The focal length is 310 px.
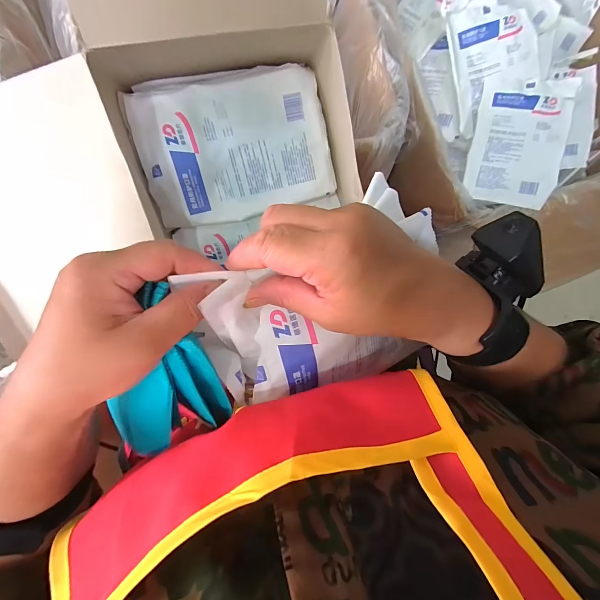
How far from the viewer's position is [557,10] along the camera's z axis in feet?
1.96

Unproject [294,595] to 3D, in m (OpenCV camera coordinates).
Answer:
(-0.002, 0.113, 0.118)

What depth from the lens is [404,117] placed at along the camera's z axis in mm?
463

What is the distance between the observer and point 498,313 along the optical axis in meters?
0.19

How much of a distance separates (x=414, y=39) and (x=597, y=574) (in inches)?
28.32

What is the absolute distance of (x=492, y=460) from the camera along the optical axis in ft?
0.54

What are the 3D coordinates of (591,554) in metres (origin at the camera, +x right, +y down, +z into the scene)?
(0.120, 0.105, 0.128)

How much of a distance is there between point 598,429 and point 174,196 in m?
0.40

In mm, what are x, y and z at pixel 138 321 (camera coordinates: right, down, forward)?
(-86, 12, 165)

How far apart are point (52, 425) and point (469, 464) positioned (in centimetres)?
21.2

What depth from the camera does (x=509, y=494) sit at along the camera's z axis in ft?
0.49

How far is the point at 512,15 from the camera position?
47.4 centimetres

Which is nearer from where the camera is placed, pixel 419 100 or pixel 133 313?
pixel 133 313

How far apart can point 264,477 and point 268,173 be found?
0.971 feet

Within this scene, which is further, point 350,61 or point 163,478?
point 350,61

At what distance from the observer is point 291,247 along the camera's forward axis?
0.15 meters

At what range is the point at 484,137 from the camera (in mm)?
480

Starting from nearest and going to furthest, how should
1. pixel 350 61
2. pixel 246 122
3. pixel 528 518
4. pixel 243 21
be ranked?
pixel 528 518
pixel 243 21
pixel 246 122
pixel 350 61

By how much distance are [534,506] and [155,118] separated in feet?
1.32

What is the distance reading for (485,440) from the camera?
0.17 m

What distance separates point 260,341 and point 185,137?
0.23m

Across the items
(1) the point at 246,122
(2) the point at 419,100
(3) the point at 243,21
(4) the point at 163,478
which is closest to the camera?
(4) the point at 163,478
